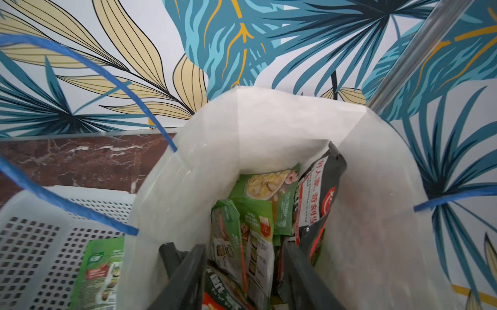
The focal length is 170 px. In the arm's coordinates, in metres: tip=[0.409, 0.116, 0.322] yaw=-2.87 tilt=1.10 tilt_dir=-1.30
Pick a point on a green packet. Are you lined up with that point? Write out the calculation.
Green packet: pixel (95, 286)
Going straight down, the gripper lands at: (245, 276)
Gap right in the image ~ -0.269 m
Gap up in the image ~ -0.012 m
Image right, in the arm's axes = (cos(yaw), sin(yaw)) = (cos(-2.87), sin(-2.87)) = (-0.963, -0.268)
Image up, in the arm's axes = (-sin(yaw), cos(yaw)) = (0.268, -0.963)
Move = gap right * image right + gap up * image up = -0.269 * (-0.963, -0.268) + (-0.012) * (0.268, -0.963) = (0.256, 0.084) m
Goal = tip + move = (0.409, 0.116) + (0.256, 0.084) = (0.665, 0.200) m
Length of the move = sqrt(0.256**2 + 0.084**2) = 0.269 m
Lined up (within 0.02 m)? 0.269 >= 0.02, so no
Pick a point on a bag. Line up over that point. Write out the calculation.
Bag: pixel (257, 130)
Going straight down, the gripper lands at: (245, 276)
Gap right in the image ~ 0.019 m
Gap up in the image ~ 0.174 m
Image right, in the arm's axes = (cos(yaw), sin(yaw)) = (cos(-2.87), sin(-2.87)) = (-0.963, -0.268)
Image up, in the arm's axes = (-sin(yaw), cos(yaw)) = (0.268, -0.963)
Move = gap right * image right + gap up * image up = 0.019 * (-0.963, -0.268) + 0.174 * (0.268, -0.963) = (0.028, -0.173) m
Goal = tip + move = (0.409, 0.116) + (0.028, -0.173) = (0.437, -0.057) m
Length of the move = sqrt(0.028**2 + (-0.173)**2) = 0.175 m
Lined up before the move (within 0.02 m)? 0.175 >= 0.02, so no
